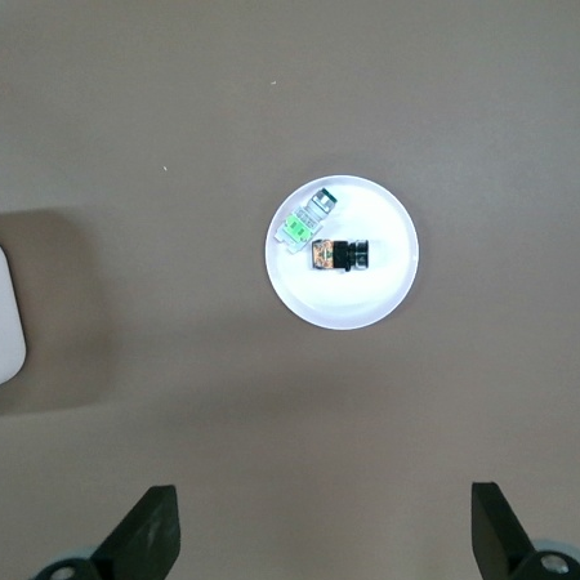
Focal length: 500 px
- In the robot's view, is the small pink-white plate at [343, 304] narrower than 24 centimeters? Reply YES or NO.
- YES
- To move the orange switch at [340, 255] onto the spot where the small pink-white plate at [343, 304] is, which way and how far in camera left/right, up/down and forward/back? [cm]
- 0.2 centimeters to the right, then 5.7 centimeters down, then 3.3 centimeters forward
